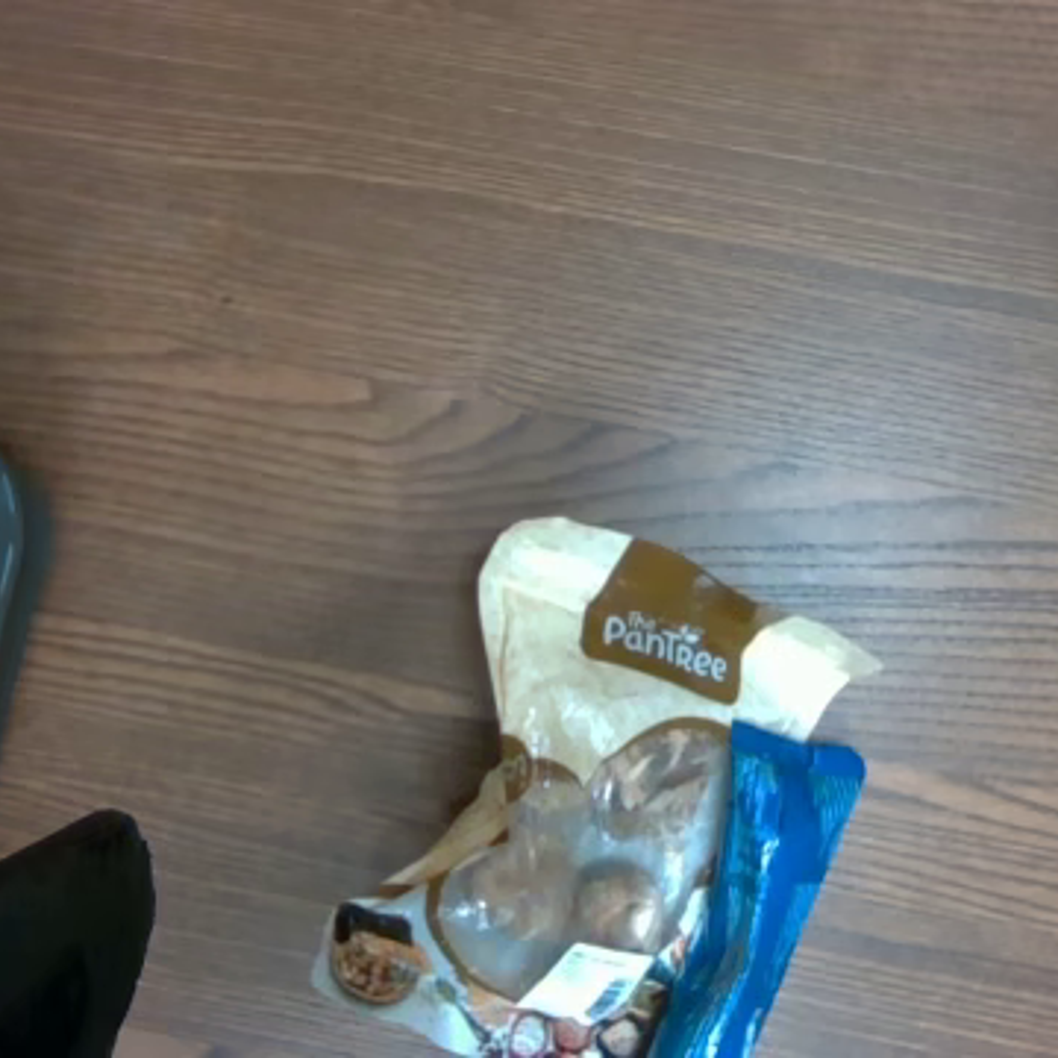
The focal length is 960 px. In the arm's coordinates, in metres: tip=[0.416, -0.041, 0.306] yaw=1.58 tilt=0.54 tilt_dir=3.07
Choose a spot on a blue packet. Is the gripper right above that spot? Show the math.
Blue packet: at (797, 780)
Going straight down, the gripper lands at: (604, 682)
Gap right in the image ≈ 0.078 m
Gap up in the image ≈ -0.040 m
Image right, in the arm's axes = (cos(yaw), sin(yaw)) = (cos(1.58), sin(1.58)) = (-0.009, 1.000)
Image up, in the arm's axes = (-sin(yaw), cos(yaw)) = (-1.000, -0.009)
Move = gap right * image right + gap up * image up = 0.078 * (-0.009, 1.000) + (-0.040) * (-1.000, -0.009) = (0.039, 0.078) m
New position = tip + move = (0.416, -0.041) + (0.039, 0.078) = (0.455, 0.037) m
Length of the move = sqrt(0.039^2 + 0.078^2) = 0.087 m
Lined up (within 0.02 m)? 0.087 >= 0.02, so no
